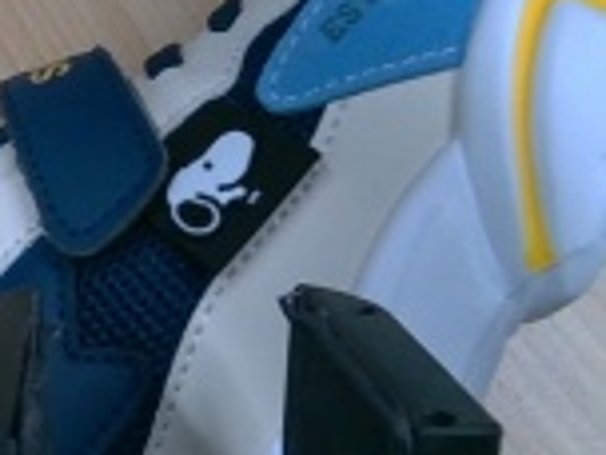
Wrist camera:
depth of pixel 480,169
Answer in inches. About 5.1 inches.
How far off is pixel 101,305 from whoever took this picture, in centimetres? About 12.4 centimetres.
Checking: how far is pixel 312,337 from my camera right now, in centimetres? About 9.1 centimetres.
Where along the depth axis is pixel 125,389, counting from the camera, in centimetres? About 12.2 centimetres.
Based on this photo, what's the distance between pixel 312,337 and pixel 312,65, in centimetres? About 5.5 centimetres.
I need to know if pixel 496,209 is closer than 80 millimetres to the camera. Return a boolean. False
